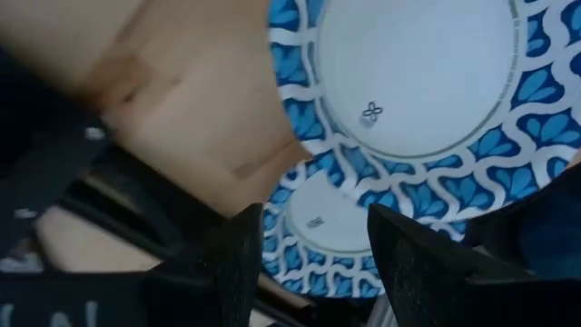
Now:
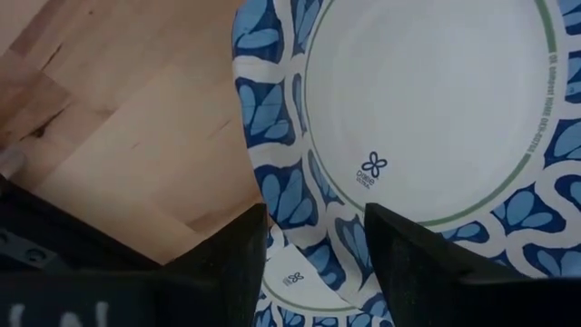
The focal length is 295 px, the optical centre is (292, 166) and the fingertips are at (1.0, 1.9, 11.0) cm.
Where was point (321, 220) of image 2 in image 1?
[328, 139]
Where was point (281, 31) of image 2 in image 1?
[298, 12]
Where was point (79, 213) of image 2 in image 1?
[154, 163]
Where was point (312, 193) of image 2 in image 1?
[322, 122]
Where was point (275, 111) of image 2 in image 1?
[296, 64]
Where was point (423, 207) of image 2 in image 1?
[414, 143]
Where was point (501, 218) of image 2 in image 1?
[474, 151]
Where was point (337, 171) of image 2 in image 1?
[343, 116]
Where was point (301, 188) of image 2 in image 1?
[313, 117]
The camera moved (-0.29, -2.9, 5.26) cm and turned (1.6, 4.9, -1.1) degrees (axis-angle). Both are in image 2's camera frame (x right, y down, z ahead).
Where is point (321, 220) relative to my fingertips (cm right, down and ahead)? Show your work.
Same point in image 1: (328, 139)
Lens distortion: small
Without the rotation = (328, 139) rotated by (-1.6, -4.9, 1.1) degrees = (303, 148)
Disparity in y = 148 − 220 = -72 px
Pixels from centre = 148 − 166 = -18 px
Depth = (focal length × move down − pixels from centre × move ahead) / disparity = (295 × (-2.9) − (-18) × 5.26) / (-72) = (-855.5 − (-94.68)) / (-72) = -760.82 / (-72) = 10.6 cm
Right of the camera = (x − centre x) × depth / focal length = (321 − 292) × 10.6 / 295 = 1.0 cm
Down from the camera = (y − centre y) × depth / focal length = (220 − 166) × 10.6 / 295 = 1.9 cm
From the fingertips = (right, down, depth) − fingertips = (1.0, 1.9, 10.6) − (1.0, 1.9, 11.0) = (0.0, 0.0, -0.4) cm
Between the fingers? yes
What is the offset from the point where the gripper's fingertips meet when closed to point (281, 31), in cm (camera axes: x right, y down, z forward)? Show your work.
Same point in image 1: (298, 12)
Lens distortion: small
Without the rotation = (298, 12) rotated by (-1.6, -4.9, 1.1) degrees = (276, 22)
Disparity in y = 22 − 31 = -9 px, too small to triangulate
Depth by eye ≈ 9.5 cm
Right of the camera = (x − centre x) × depth / focal length = (281 − 292) × 9.5 / 295 = -0.4 cm
Down from the camera = (y − centre y) × depth / focal length = (31 − 166) × 9.5 / 295 = -4.3 cm
From the fingertips = (right, down, depth) − fingertips = (-0.4, -4.3, 9.5) − (1.0, 1.9, 11.0) = (-1.4, -6.2, -1.5) cm
Between the fingers? no
